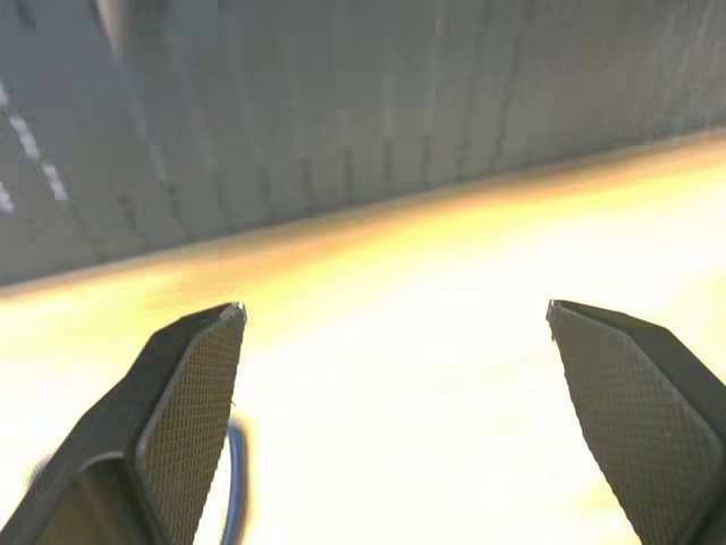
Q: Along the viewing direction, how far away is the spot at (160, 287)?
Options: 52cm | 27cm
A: 27cm
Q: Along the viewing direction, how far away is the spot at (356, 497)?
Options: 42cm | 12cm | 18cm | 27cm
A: 18cm
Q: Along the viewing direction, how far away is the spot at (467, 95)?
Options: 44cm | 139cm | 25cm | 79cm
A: 25cm
